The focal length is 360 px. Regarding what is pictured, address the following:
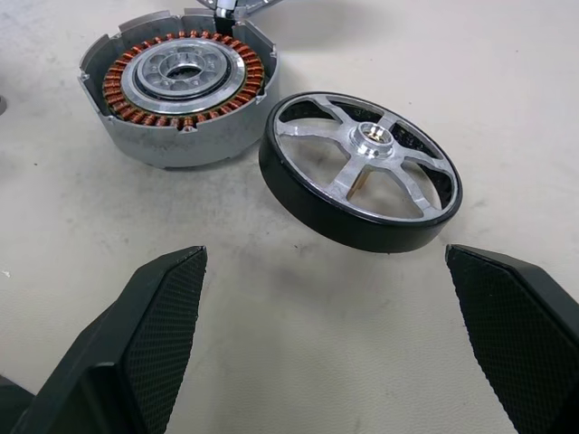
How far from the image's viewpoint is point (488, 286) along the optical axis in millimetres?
81

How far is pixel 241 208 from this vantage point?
153 mm

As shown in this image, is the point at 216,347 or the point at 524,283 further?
the point at 216,347

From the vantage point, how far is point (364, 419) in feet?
0.367

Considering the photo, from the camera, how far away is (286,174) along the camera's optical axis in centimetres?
12.4

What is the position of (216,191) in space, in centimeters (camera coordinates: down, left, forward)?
(-1.2, 3.2, 15.8)

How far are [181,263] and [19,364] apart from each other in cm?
8.1

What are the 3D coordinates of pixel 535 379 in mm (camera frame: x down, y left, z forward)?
(30, -46, 66)

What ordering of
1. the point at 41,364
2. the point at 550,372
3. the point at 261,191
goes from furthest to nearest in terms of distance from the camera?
1. the point at 261,191
2. the point at 41,364
3. the point at 550,372

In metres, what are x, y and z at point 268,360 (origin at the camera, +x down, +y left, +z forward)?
(0.048, 0.007, 0.120)

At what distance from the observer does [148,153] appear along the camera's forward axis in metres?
0.155

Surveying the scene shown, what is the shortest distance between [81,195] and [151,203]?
32 mm

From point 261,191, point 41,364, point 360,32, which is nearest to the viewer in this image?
point 41,364

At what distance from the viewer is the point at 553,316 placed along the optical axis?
0.063 meters

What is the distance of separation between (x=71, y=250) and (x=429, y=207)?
0.141 metres

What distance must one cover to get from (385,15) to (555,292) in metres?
0.225

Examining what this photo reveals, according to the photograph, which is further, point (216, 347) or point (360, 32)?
point (360, 32)

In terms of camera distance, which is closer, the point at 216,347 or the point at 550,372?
the point at 550,372

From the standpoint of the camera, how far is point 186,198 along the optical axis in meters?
0.155

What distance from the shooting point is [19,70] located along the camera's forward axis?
0.201 metres

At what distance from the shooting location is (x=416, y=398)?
114 millimetres

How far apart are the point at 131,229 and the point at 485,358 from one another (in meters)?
0.131

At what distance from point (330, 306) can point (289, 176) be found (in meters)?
0.050
